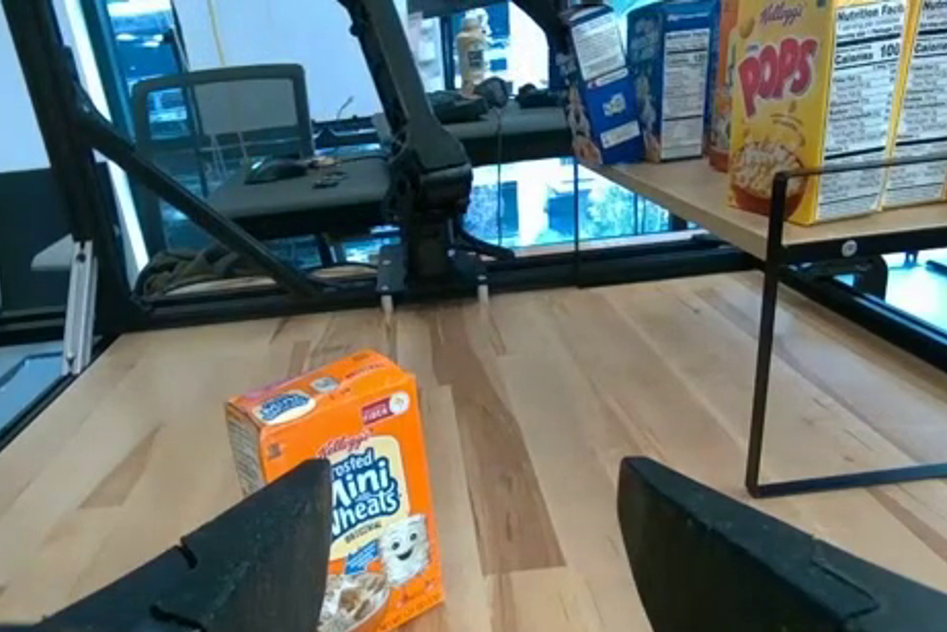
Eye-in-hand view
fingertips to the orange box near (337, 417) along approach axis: 6 inches.
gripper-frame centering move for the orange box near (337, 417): Left: 2 inches, down: 2 inches.
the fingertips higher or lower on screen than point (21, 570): Higher.
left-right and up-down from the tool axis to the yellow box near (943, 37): Right: 9 inches, up: 4 inches.
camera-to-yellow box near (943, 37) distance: 13 inches.
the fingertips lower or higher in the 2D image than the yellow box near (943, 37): Lower.
